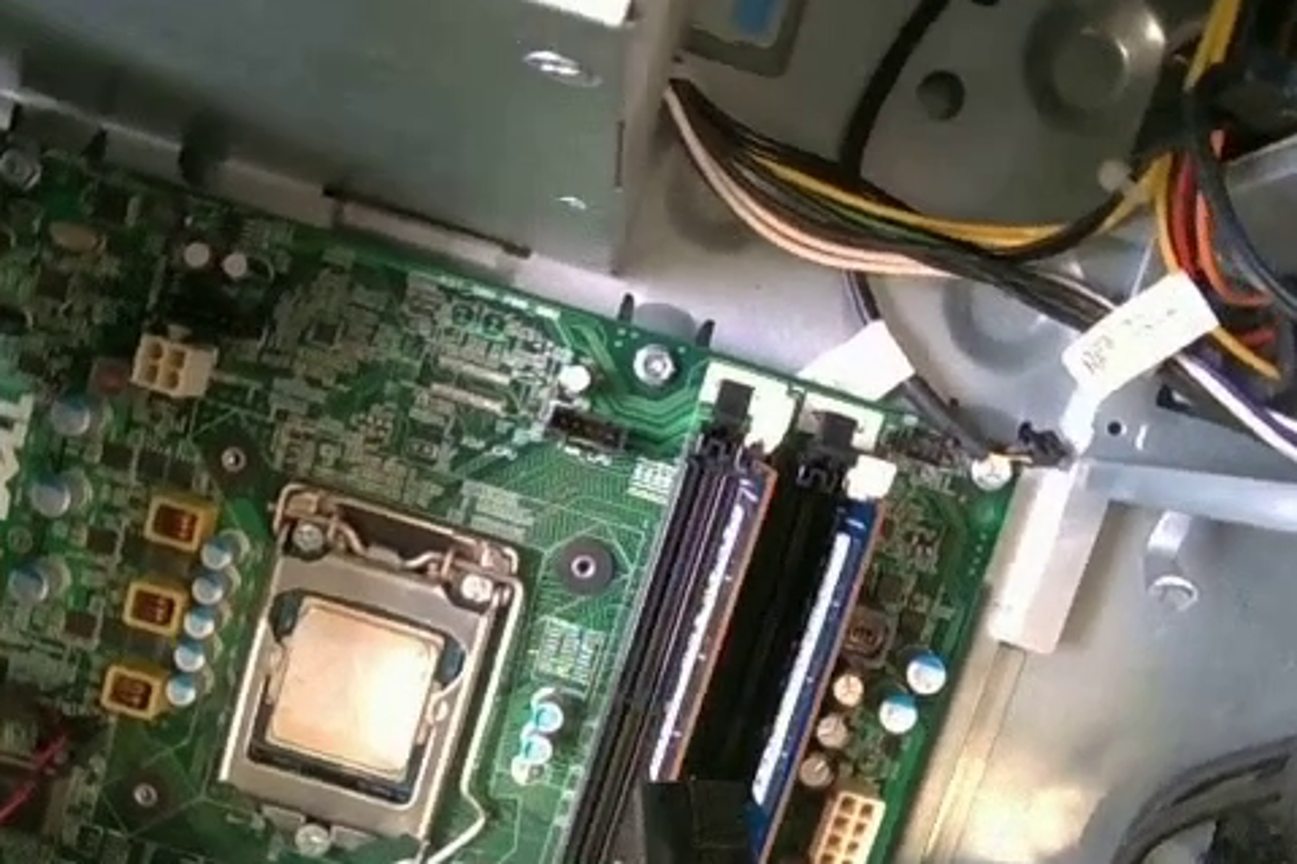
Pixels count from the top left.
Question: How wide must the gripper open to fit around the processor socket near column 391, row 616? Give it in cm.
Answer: roughly 5.0 centimetres

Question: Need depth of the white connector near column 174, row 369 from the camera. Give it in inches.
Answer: roughly 8.1 inches

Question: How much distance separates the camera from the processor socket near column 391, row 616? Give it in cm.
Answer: roughly 21.8 centimetres

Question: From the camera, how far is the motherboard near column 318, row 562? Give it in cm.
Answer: roughly 21.7 centimetres

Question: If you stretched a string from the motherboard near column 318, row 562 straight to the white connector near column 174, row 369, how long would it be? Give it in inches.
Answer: roughly 1.8 inches

